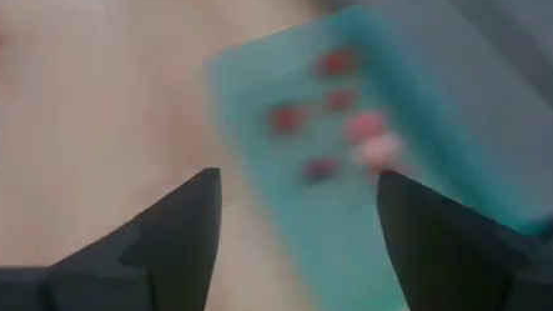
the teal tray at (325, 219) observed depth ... 37.3 cm
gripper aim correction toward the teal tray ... 4.8 cm to the right / 15.4 cm down
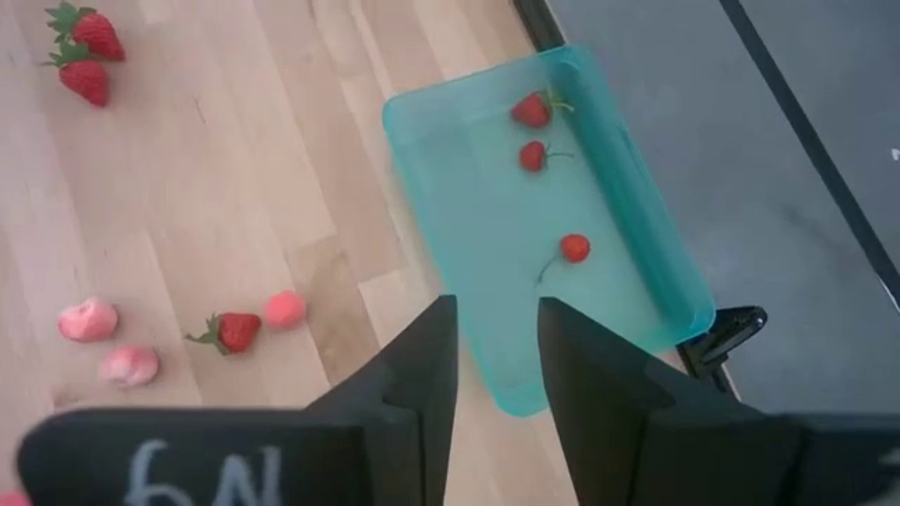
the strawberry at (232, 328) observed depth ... 33.8 cm
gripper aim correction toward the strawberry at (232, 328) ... 17.1 cm to the left / 11.7 cm down
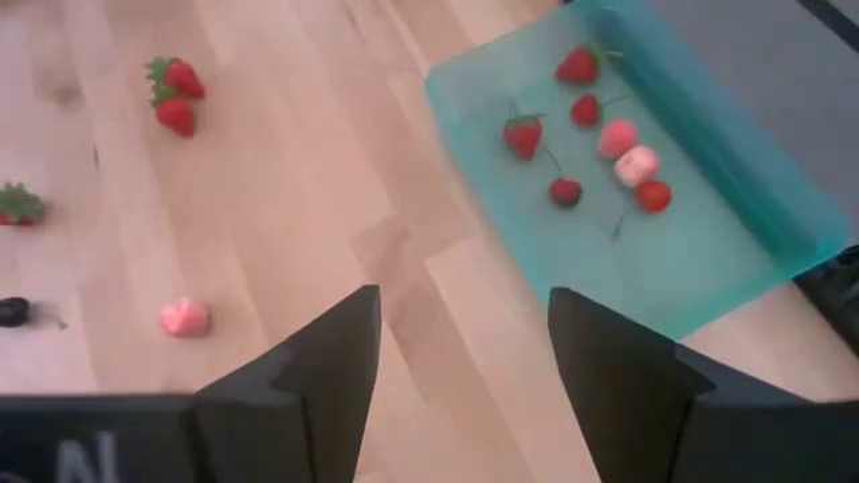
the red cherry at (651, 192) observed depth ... 34.1 cm
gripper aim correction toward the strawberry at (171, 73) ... 25.7 cm to the left / 5.9 cm up
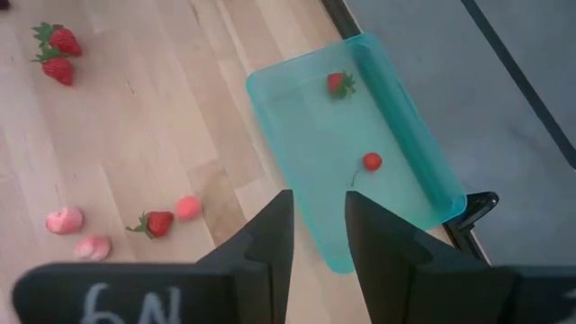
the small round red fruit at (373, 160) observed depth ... 39.7 cm
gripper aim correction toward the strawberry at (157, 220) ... 16.3 cm to the left / 13.0 cm down
